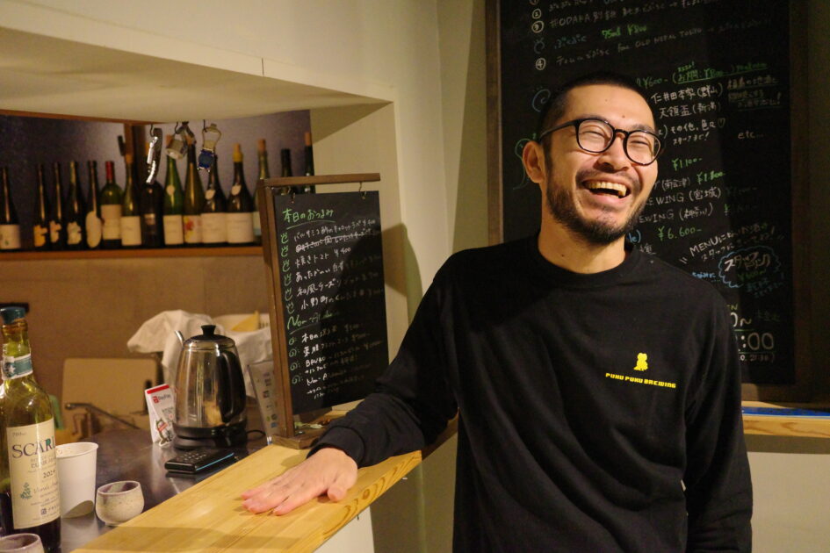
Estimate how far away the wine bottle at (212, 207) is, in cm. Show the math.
Endpoints: (215, 157), (217, 245)
Actual size ≈ 28.4 cm
Size in the image = √((217 − 215)² + (245 − 157)²) = 88 px
Focal length ≈ 920 px
Depth = focal length × actual size / size in the image = 920 × 28.4 / 88 = 296.9 cm
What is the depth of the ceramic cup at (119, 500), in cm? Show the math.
Endpoints: (95, 503), (144, 503)
Actual size ≈ 6.6 cm
Size in the image = 144 − 95 = 49 px
Depth = focal length × actual size / size in the image = 920 × 6.6 / 49 = 123.9 cm
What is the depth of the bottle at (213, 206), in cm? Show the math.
Endpoints: (215, 157), (217, 245)
Actual size ≈ 28.4 cm
Size in the image = √((217 − 215)² + (245 − 157)²) = 88 px
Depth = focal length × actual size / size in the image = 920 × 28.4 / 88 = 296.9 cm
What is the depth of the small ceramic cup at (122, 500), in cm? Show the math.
Endpoints: (95, 503), (144, 503)
Actual size ≈ 6.6 cm
Size in the image = 144 − 95 = 49 px
Depth = focal length × actual size / size in the image = 920 × 6.6 / 49 = 123.9 cm
